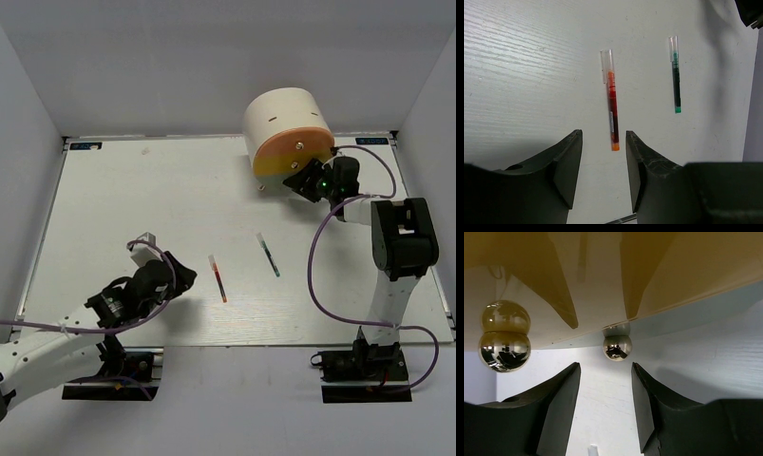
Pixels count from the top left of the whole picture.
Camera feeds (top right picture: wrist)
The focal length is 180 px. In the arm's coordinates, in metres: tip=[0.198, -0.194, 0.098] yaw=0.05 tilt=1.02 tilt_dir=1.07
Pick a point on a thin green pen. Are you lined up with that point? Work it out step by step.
Thin green pen: at (676, 79)
Spot straight below the gripper: (558, 124)
Error right in the image: about 0.224 m
Error up in the image: about 0.067 m
Image right, in the arm's axes = (cos(yaw), sin(yaw)) = (cos(0.05), sin(0.05)) = (0.999, 0.050)
Image up, in the arm's axes = (-sin(yaw), cos(yaw)) = (-0.050, 0.999)
Move = error right * image right + error up * image up = 0.224 * (0.999, 0.050) + 0.067 * (-0.050, 0.999) = (0.220, 0.078) m
Target = tip + move = (0.198, -0.194) + (0.220, 0.078) = (0.418, -0.116) m
Distance to move = sqrt(0.220^2 + 0.078^2) = 0.233 m
Lined up (within 0.02 m)? 0.233 >= 0.02, so no
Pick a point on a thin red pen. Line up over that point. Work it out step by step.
Thin red pen: at (611, 112)
Spot straight below the gripper: (558, 124)
Error right in the image: about 0.074 m
Error up in the image: about 0.011 m
Image right, in the arm's axes = (cos(yaw), sin(yaw)) = (cos(0.05), sin(0.05)) = (0.999, 0.050)
Image up, in the arm's axes = (-sin(yaw), cos(yaw)) = (-0.050, 0.999)
Move = error right * image right + error up * image up = 0.074 * (0.999, 0.050) + 0.011 * (-0.050, 0.999) = (0.073, 0.015) m
Target = tip + move = (0.198, -0.194) + (0.073, 0.015) = (0.271, -0.179) m
Distance to move = sqrt(0.073^2 + 0.015^2) = 0.075 m
Already lined up (within 0.02 m)? 0.075 >= 0.02, so no
